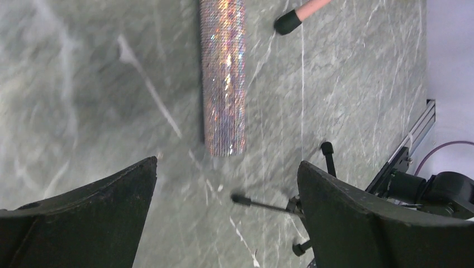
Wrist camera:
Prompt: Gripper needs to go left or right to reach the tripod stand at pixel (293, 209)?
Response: right

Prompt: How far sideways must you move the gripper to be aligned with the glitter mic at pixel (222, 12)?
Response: left: 6 mm

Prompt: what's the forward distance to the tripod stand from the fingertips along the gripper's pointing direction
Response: 42 mm

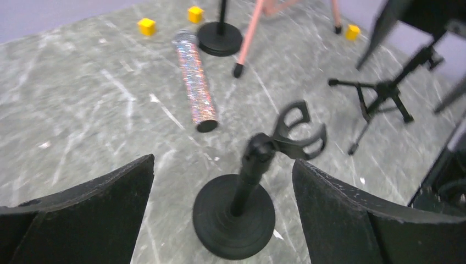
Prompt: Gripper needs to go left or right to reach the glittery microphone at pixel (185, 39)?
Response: left

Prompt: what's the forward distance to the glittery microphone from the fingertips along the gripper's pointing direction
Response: 353 mm

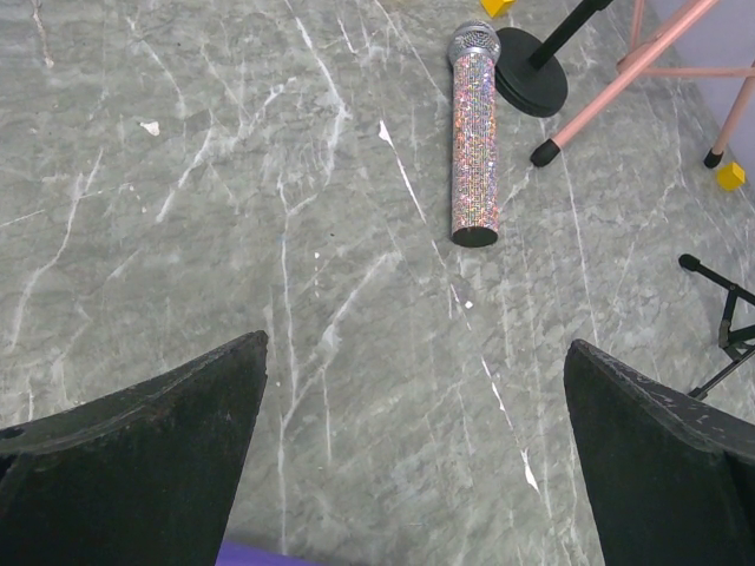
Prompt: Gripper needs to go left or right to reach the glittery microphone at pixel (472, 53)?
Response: right

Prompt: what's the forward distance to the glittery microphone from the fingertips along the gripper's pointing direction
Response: 387 mm

